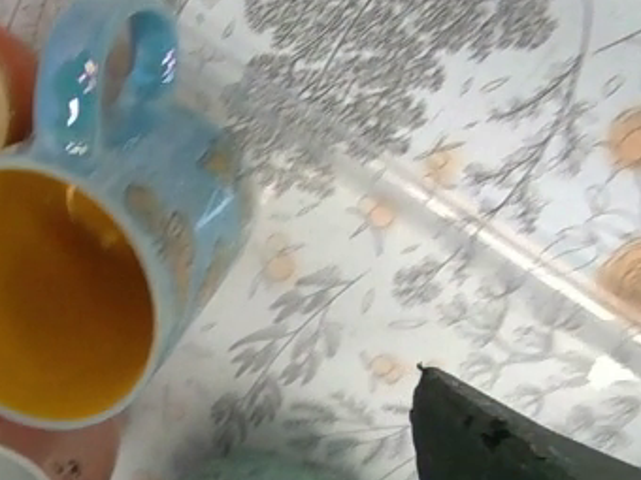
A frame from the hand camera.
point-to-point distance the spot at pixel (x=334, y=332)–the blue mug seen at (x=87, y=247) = 110 millimeters
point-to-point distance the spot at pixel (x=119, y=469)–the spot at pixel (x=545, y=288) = 214 millimeters
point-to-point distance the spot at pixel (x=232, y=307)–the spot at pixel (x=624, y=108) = 167 millimeters
